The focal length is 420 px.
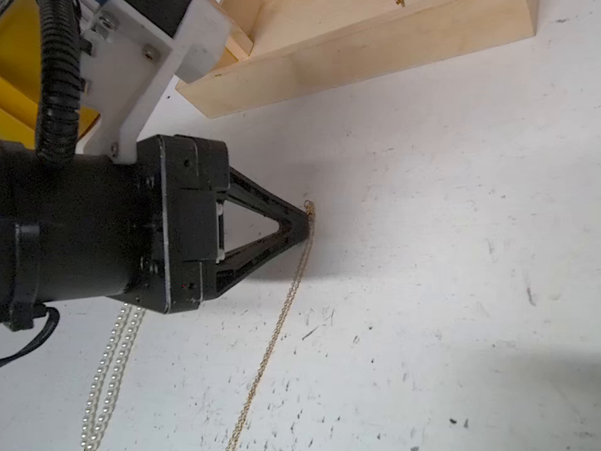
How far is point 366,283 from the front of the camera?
228mm

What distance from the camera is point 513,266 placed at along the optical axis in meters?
0.177

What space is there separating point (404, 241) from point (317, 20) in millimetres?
253

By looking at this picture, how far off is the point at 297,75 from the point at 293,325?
7.33 inches

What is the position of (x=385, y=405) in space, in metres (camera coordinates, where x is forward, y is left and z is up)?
(0.188, -0.040, -0.078)

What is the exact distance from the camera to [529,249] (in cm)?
17.6

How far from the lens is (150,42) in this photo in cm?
21.5

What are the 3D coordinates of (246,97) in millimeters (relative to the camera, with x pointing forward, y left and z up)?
(390, 41, 101)

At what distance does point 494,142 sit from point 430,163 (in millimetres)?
39

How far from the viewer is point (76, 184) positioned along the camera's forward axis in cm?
19.0

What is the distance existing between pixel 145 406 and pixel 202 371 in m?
0.049

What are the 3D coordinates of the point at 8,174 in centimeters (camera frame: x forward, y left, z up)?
(18.0, 9.8, 1.6)

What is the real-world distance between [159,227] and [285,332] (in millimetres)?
97

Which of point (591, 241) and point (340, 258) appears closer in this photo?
point (591, 241)

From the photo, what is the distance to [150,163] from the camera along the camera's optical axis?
0.189 metres

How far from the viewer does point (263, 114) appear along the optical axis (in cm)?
38.4

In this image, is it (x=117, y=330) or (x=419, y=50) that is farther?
(x=117, y=330)

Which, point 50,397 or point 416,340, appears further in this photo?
point 50,397

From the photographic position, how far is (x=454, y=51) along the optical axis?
265 mm

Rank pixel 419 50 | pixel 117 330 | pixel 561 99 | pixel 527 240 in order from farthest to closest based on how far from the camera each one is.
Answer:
pixel 117 330 > pixel 419 50 > pixel 561 99 > pixel 527 240

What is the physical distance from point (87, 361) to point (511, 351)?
0.323 m

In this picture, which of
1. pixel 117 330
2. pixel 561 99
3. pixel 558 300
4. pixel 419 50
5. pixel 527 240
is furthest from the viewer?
pixel 117 330

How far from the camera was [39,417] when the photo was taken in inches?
14.54
